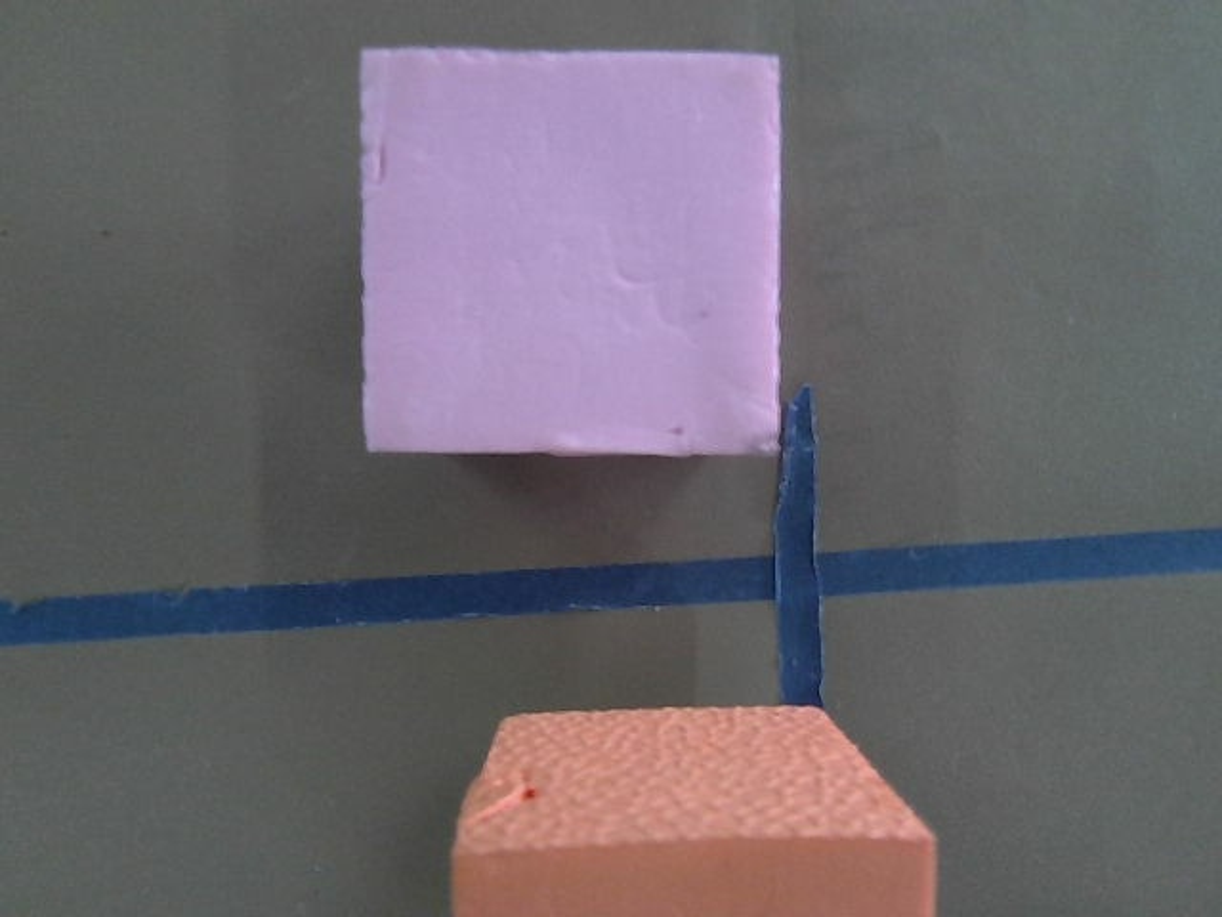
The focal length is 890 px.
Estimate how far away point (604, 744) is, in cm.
13.7
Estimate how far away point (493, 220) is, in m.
0.129
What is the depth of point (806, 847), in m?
0.107
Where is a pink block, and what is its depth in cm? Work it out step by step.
Location: (573, 249)
Edges: (361, 252), (779, 252)
Size in pixels = 779 - 361 = 418 px
Real size: about 6.1 cm
Depth = focal length * real size / size in pixels = 890 * 6.1 / 418 = 13.0 cm
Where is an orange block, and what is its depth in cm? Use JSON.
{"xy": [692, 814], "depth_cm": 11.3}
